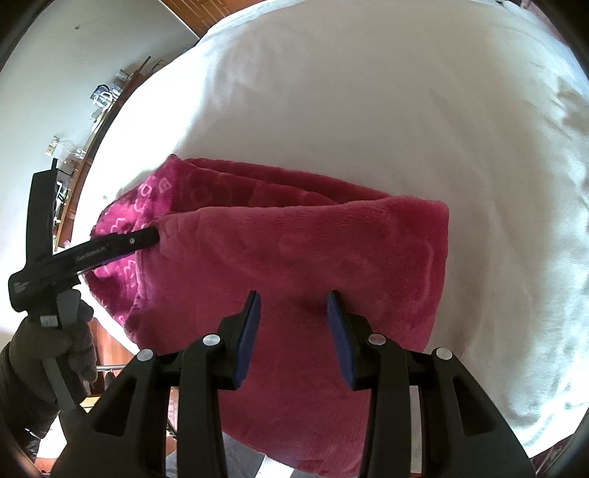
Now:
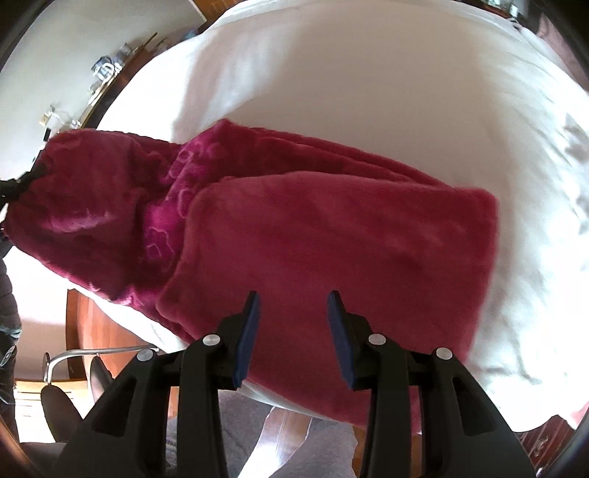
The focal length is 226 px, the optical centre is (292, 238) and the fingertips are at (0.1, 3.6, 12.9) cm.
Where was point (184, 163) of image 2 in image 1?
[145, 198]
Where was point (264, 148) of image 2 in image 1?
[196, 180]
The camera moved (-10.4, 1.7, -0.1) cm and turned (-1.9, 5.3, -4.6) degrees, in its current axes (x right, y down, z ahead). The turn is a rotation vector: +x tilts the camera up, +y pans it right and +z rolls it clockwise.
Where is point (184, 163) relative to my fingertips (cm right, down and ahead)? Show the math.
Same point in image 1: (145, 198)
Lens distortion: too large to triangulate
Estimated depth: about 25.5 cm
Right of the camera: about -13.9 cm
Down from the camera: about -9.6 cm
Offset = (right, down, depth) - fingertips = (-13.9, -9.6, 25.5) - (0.1, 3.6, 12.9) = (-14.0, -13.2, 12.6) cm
If I closed now, would that point be between the fingertips? no
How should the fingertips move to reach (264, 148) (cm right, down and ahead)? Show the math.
Same point in image 1: (196, 180)
Lens distortion: too large to triangulate
Estimated depth: about 22.2 cm
Right of the camera: about -2.9 cm
Down from the camera: about -9.4 cm
Offset = (right, down, depth) - fingertips = (-2.9, -9.4, 22.2) - (0.1, 3.6, 12.9) = (-3.0, -13.0, 9.3) cm
If I closed now, would that point be between the fingertips? no
